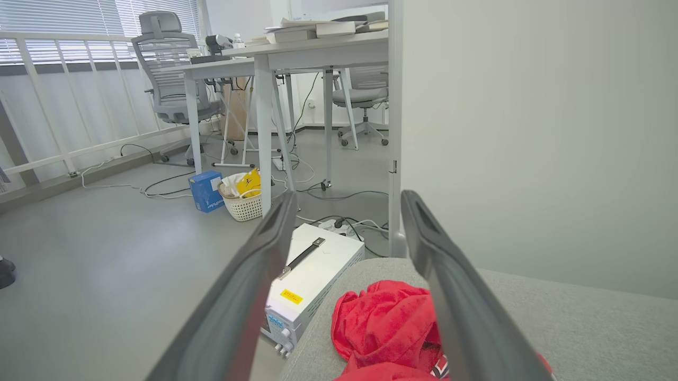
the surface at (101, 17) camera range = 2.0 metres
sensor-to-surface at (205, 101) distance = 2.2 metres
